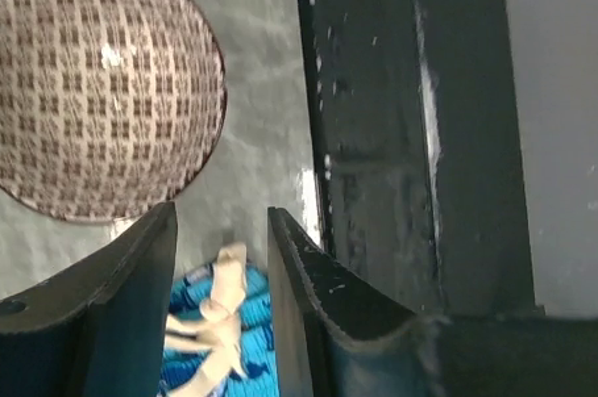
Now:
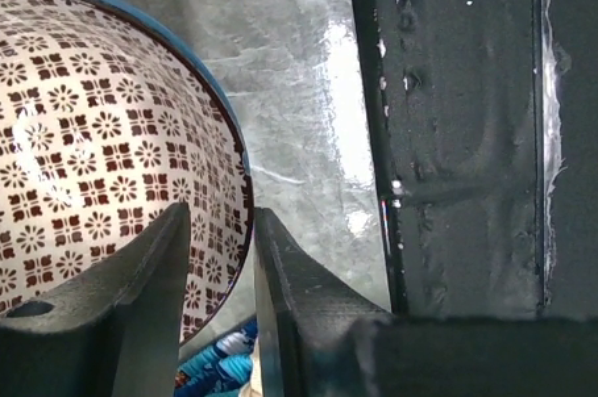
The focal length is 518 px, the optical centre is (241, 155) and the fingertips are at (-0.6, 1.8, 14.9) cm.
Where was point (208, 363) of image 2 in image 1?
[178, 292]
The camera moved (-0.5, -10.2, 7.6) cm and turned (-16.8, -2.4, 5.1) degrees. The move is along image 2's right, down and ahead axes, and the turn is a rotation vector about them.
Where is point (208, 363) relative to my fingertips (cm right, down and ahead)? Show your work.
Same point in image 1: (178, 292)
Lens distortion: small
With the camera's turn undone = (178, 292) rotated by (16.8, 2.4, -5.1) degrees = (207, 141)
Parallax in y = 141 - 363 = -222 px
Pixels from centre = 141 - 155 = -14 px
Depth = (focal length × move down - pixels from centre × move ahead) / parallax = (518 × (-10.2) - (-14) × 7.6) / (-222) = (-5283.6 - (-106.4)) / (-222) = -5177.2 / (-222) = 23.3 cm
Right of the camera = (x - centre x) × depth / focal length = (208 - 241) × 23.3 / 518 = -1.5 cm
Down from the camera = (y - centre y) × depth / focal length = (363 - 155) × 23.3 / 518 = 9.4 cm
From the fingertips = (right, down, depth) - fingertips = (-1.5, 9.4, 23.3) - (-0.6, 1.8, 14.9) = (-0.9, 7.6, 8.4) cm
Between the fingers? no
